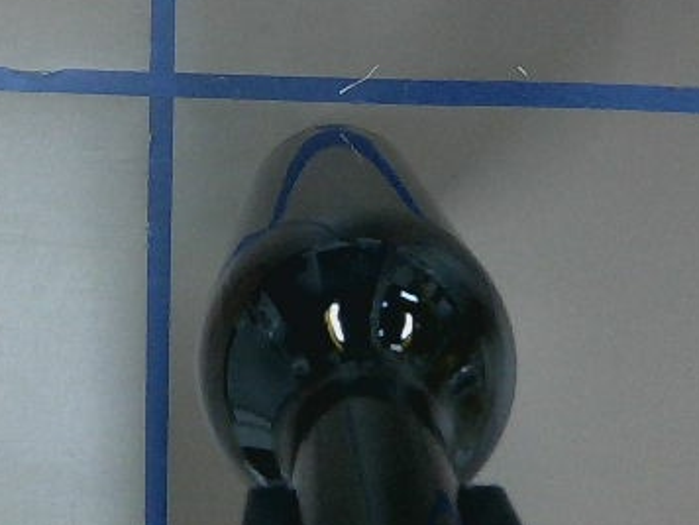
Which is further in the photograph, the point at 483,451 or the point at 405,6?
the point at 405,6

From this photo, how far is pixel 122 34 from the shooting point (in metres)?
0.359

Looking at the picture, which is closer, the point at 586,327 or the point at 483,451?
the point at 483,451

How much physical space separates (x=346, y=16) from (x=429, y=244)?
0.186m

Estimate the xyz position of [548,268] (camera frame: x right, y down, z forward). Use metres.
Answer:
(0.081, 0.002, 0.372)

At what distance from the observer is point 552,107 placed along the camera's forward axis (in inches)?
14.13

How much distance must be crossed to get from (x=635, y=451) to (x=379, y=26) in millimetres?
204

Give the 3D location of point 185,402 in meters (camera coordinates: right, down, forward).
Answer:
(-0.070, 0.059, 0.391)

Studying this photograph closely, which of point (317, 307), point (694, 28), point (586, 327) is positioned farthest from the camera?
point (586, 327)

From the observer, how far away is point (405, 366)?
17.6 centimetres

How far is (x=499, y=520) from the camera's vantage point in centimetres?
14.8

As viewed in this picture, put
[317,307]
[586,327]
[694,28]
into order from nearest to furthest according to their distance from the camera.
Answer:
1. [317,307]
2. [694,28]
3. [586,327]

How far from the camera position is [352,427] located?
0.158 meters

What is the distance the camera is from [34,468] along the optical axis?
15.73 inches

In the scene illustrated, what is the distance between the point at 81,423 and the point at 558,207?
0.222 metres

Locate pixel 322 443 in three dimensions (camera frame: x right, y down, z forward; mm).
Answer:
(-5, 31, 157)

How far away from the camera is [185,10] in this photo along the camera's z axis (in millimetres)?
356

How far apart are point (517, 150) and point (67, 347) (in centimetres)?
20.6

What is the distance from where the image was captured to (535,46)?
0.354 meters

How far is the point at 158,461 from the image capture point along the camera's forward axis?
397 mm

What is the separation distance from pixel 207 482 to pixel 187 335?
0.217ft

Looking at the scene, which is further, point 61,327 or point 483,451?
point 61,327

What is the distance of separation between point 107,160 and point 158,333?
76 mm
